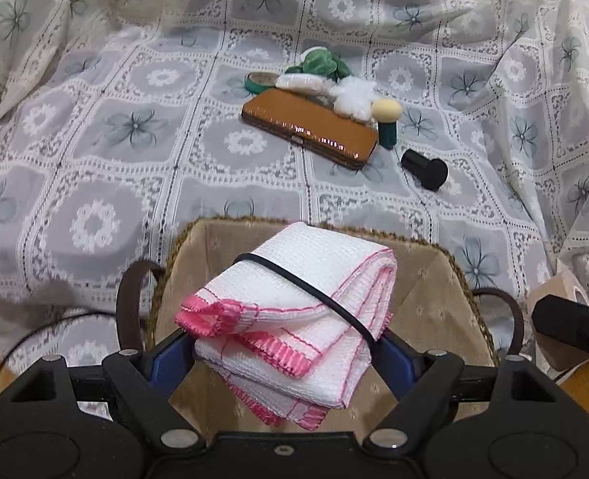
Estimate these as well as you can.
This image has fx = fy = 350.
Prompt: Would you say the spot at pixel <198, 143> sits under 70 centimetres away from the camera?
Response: yes

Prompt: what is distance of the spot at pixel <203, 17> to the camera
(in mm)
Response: The depth is 488 millimetres.

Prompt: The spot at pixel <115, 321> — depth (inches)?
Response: Approximately 10.2 inches.

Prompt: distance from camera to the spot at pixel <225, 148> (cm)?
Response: 33.9 centimetres, roughly.

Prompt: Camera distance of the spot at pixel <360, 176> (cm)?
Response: That's 36.2 centimetres.

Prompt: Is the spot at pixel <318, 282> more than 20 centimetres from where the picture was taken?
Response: no

